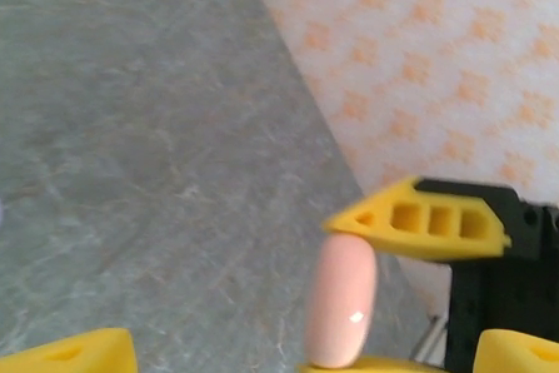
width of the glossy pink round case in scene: 22 millimeters.
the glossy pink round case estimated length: 45 millimeters.
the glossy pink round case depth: 161 millimeters.
